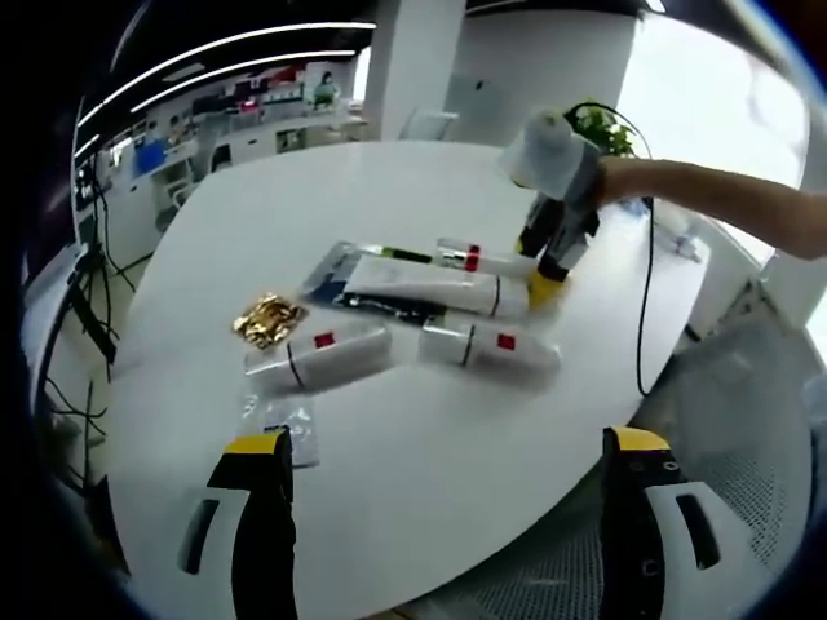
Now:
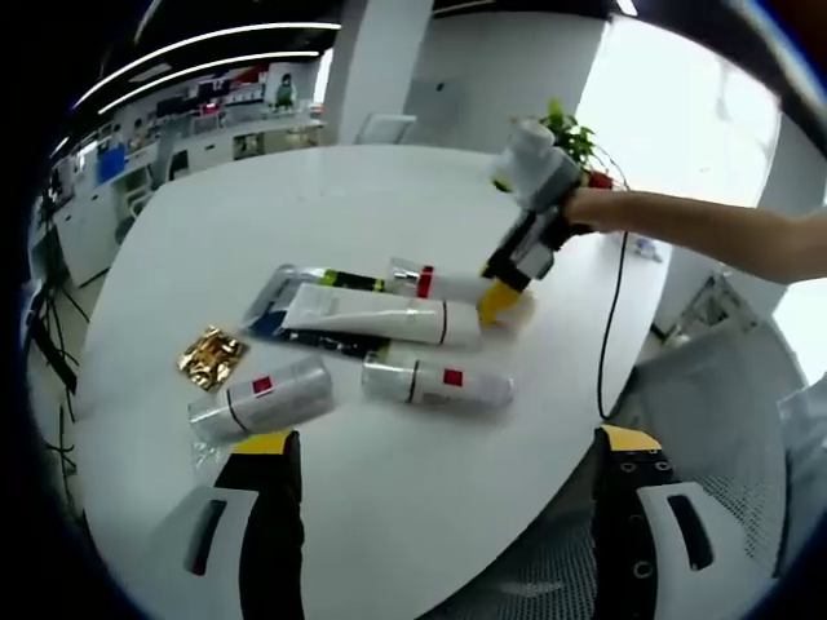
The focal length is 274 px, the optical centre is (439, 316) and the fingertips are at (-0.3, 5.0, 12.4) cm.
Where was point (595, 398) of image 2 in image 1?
[634, 373]
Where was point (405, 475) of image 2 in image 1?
[456, 433]
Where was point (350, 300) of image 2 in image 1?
[409, 271]
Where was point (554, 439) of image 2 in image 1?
[598, 407]
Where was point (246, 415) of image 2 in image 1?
[305, 368]
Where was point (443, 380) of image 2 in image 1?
[497, 344]
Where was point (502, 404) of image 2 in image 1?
[551, 370]
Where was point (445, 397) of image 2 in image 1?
[498, 360]
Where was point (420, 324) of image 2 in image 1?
[475, 294]
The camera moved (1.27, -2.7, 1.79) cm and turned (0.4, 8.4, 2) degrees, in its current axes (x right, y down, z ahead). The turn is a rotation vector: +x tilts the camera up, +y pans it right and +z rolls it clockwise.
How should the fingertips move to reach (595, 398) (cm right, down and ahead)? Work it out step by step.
In image 1: (634, 373)
Lens distortion: too large to triangulate
Depth ≈ 25.6 cm
Right of the camera ≈ 17.1 cm
Down from the camera ≈ 9.1 cm
From the fingertips = (right, down, depth) − fingertips = (17.1, 9.1, 25.6) − (-0.3, 5.0, 12.4) = (17.4, 4.1, 13.2) cm
Between the fingers? no
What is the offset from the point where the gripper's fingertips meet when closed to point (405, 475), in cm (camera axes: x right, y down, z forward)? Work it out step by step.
In image 1: (456, 433)
Lens distortion: too large to triangulate
Depth ≈ 17.0 cm
Right of the camera ≈ -2.5 cm
Down from the camera ≈ 11.4 cm
From the fingertips = (right, down, depth) − fingertips = (-2.5, 11.4, 17.0) − (-0.3, 5.0, 12.4) = (-2.2, 6.4, 4.6) cm
Between the fingers? no
